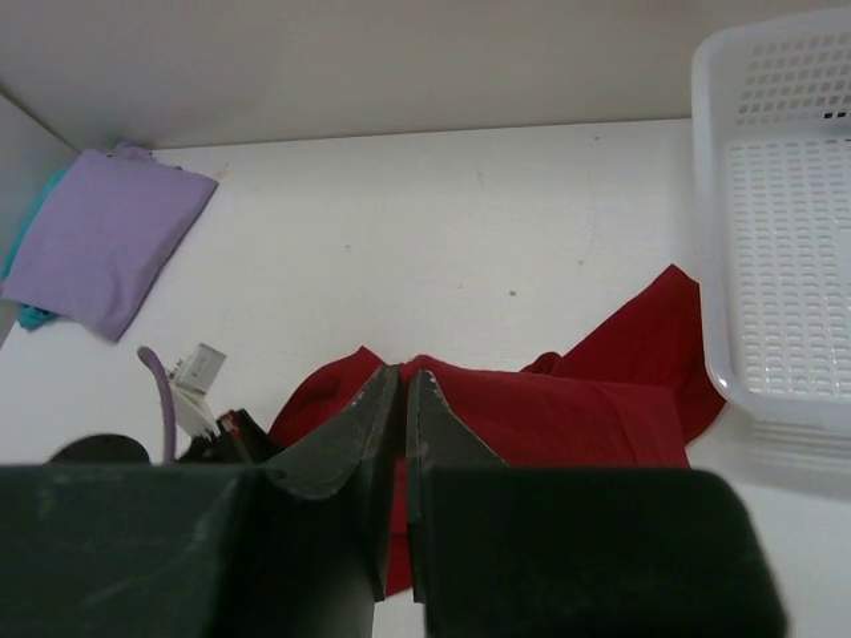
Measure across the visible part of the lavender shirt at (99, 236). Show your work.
True size: about 29.0 cm
Edge pixels: (42, 326), (152, 155)
Size in pixels = sqrt((152 - 42)^2 + (326 - 155)^2) = 203 px
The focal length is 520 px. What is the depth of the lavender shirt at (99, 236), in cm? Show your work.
Depth = focal length * true size / size in pixels = 520 * 29.0 / 203 = 74.3 cm
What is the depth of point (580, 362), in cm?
47.7
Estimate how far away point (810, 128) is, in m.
0.498
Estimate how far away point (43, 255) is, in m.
0.692
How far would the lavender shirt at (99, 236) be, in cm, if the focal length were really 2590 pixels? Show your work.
Depth = focal length * true size / size in pixels = 2590 * 29.0 / 203 = 370.0 cm
